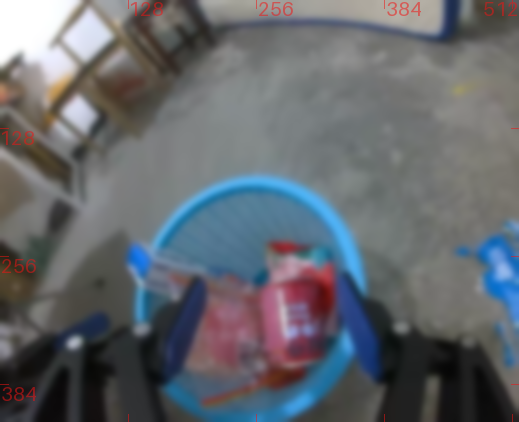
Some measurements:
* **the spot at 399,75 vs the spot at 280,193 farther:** the spot at 399,75
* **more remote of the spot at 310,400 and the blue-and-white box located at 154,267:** the blue-and-white box located at 154,267
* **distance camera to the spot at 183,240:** 0.295 m
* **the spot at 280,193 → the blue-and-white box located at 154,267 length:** 0.143 m
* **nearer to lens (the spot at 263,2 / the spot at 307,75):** the spot at 307,75
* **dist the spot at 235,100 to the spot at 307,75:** 0.241 m
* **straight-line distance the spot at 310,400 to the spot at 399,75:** 0.697 m
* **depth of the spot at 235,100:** 0.744 m
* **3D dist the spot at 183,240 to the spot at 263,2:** 1.178 m
